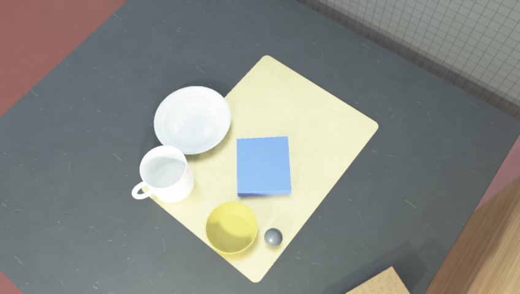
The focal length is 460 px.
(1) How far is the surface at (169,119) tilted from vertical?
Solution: 60°.
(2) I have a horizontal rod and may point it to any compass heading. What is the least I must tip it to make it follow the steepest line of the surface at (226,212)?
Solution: 57°.
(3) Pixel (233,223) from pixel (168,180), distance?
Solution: 18 cm.
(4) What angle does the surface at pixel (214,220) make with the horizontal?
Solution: 59°.
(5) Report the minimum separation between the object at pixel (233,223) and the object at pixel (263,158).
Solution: 3 cm.
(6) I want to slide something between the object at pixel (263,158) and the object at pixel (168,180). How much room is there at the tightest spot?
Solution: 10 cm.
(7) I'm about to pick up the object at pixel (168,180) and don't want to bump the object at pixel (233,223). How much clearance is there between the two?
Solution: 8 cm.
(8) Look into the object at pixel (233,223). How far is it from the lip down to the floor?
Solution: 3 cm.
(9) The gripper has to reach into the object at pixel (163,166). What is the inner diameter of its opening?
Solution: 10 cm.
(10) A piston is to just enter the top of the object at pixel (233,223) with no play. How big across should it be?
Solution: 11 cm.
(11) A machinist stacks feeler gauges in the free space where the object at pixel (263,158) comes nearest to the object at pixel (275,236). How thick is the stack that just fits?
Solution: 8 cm.
